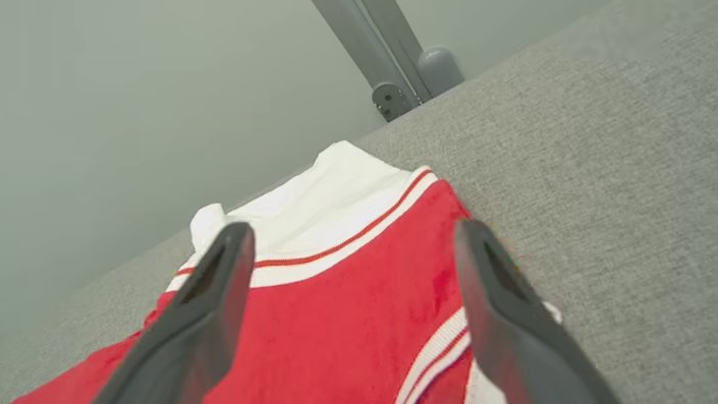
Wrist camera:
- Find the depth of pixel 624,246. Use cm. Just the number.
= 17.6
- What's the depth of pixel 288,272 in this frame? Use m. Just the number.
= 0.245
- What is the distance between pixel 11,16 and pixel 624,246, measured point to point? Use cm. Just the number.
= 61.4
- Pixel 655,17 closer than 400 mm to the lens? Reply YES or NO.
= YES
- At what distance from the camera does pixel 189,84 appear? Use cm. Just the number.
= 58.2
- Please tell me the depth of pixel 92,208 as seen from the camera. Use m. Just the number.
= 0.706
